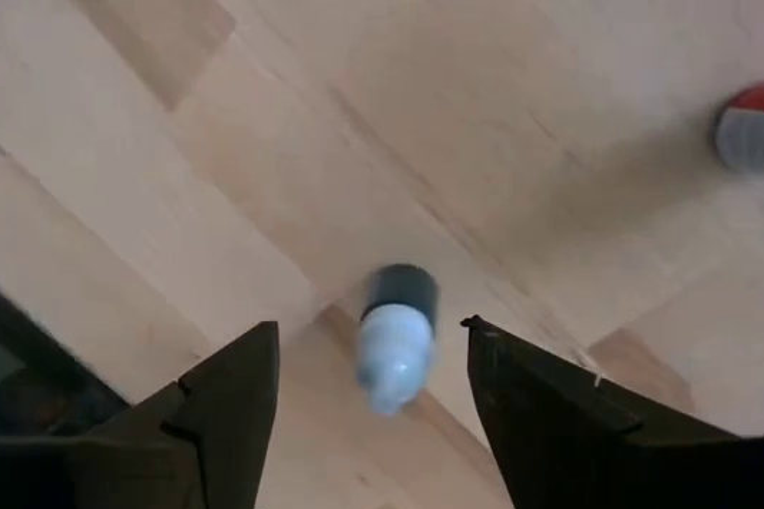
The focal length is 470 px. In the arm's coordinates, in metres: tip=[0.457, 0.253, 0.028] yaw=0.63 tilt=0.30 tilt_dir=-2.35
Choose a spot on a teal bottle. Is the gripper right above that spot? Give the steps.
Teal bottle: pixel (394, 337)
Spot straight below the gripper: (379, 338)
Error right in the image: about 0.004 m
Error up in the image: about 0.004 m
Image right, in the arm's axes = (cos(yaw), sin(yaw)) = (cos(0.63), sin(0.63)) = (0.808, 0.589)
Image up, in the arm's axes = (-sin(yaw), cos(yaw)) = (-0.589, 0.808)
Move = error right * image right + error up * image up = 0.004 * (0.808, 0.589) + 0.004 * (-0.589, 0.808) = (0.001, 0.006) m
New position = tip + move = (0.457, 0.253) + (0.001, 0.006) = (0.458, 0.259) m
Distance to move = sqrt(0.001^2 + 0.006^2) = 0.006 m
Lined up (within 0.02 m)? 0.006 < 0.02, so yes
